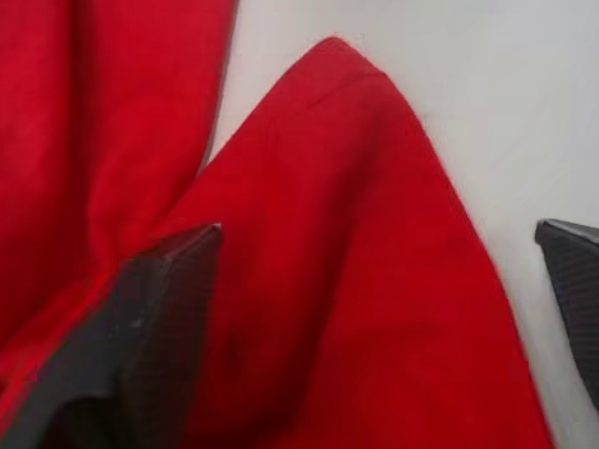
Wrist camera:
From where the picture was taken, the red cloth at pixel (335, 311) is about 10.2 centimeters away.
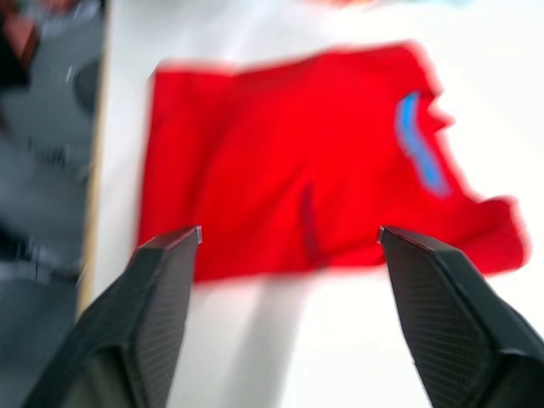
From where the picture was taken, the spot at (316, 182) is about 18.4 centimeters away.
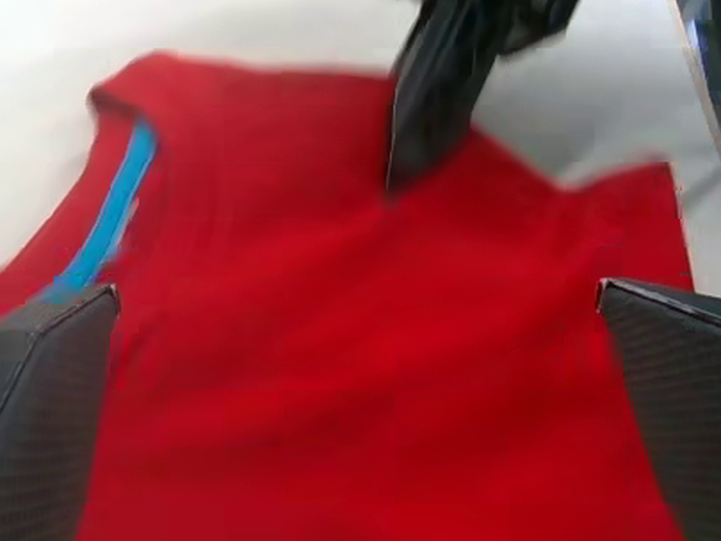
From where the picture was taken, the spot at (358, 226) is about 19.8 centimeters away.
